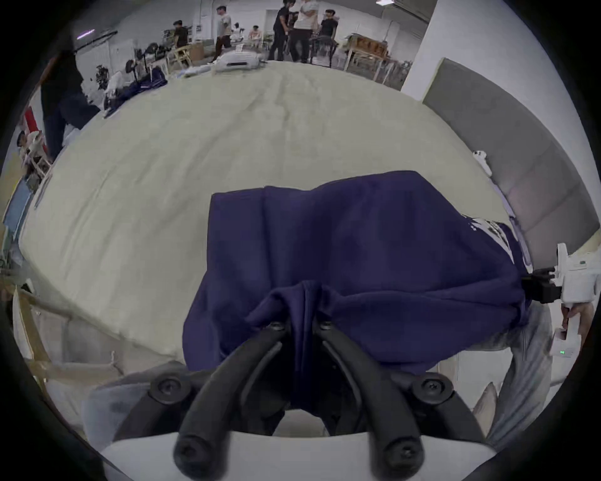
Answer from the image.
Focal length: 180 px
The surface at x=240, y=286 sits 12 centimeters from the camera.
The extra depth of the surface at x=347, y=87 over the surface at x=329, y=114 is 14 centimeters.
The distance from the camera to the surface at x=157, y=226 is 14 centimeters.
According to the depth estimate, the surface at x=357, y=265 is 14 centimeters from the camera.
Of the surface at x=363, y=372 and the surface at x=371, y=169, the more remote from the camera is the surface at x=371, y=169.
